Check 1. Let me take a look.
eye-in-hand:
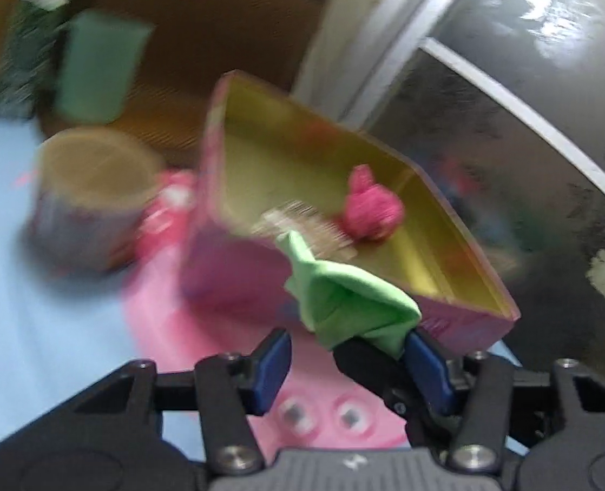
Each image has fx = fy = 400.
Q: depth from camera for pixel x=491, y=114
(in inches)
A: 21.2 inches
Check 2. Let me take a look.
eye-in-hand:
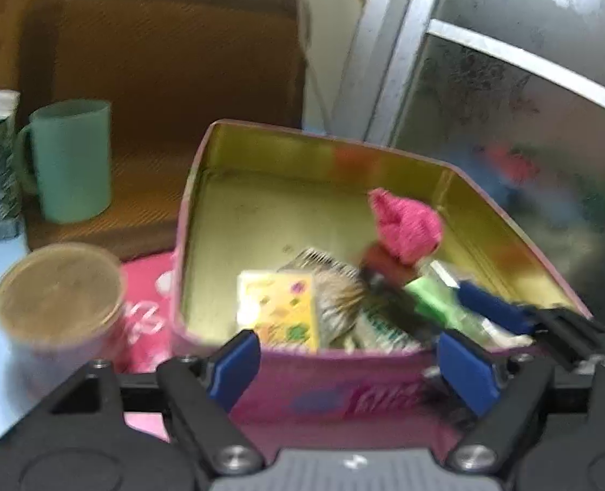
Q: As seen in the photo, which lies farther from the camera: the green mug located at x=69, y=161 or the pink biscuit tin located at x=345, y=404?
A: the green mug
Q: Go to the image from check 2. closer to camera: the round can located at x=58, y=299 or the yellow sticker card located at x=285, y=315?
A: the round can
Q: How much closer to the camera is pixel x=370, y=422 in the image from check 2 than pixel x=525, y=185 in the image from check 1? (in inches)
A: 11.6 inches
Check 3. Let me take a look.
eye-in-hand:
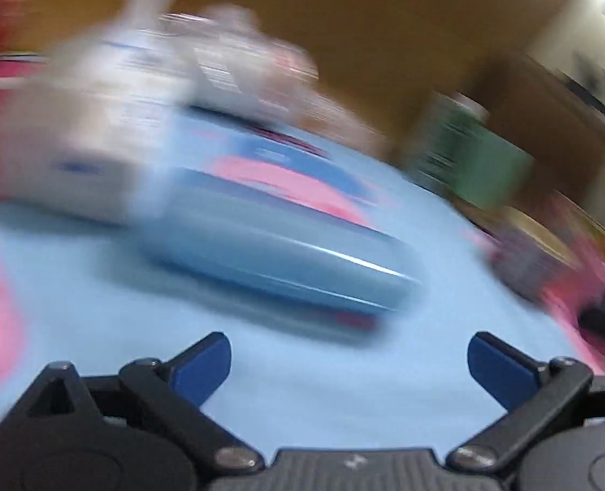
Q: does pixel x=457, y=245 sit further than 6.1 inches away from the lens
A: yes
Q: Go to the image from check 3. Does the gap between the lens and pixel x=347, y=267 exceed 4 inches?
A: yes
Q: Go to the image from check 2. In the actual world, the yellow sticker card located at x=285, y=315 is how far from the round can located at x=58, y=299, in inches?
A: 5.3 inches
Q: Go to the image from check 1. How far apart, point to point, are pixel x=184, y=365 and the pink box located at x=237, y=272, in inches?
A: 2.4 inches
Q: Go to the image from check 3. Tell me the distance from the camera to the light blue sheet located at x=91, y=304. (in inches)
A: 5.8 inches
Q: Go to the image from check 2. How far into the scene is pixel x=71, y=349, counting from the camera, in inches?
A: 6.8 inches
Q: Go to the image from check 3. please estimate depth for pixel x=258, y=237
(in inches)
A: 6.9 inches
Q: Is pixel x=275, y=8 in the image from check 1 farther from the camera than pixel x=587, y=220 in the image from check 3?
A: no
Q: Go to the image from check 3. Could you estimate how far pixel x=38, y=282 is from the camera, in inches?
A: 5.5 inches
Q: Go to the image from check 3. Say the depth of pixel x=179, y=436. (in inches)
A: 2.7 inches
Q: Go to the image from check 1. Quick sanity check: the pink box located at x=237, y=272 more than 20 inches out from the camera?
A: no
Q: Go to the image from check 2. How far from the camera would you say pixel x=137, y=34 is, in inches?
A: 13.3 inches
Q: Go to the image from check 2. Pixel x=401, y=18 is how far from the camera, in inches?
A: 20.7 inches
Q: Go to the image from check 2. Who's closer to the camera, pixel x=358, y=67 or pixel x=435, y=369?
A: pixel x=435, y=369
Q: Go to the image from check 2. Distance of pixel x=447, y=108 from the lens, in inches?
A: 20.9 inches
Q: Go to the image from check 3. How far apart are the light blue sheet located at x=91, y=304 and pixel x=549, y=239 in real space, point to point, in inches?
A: 15.5 inches
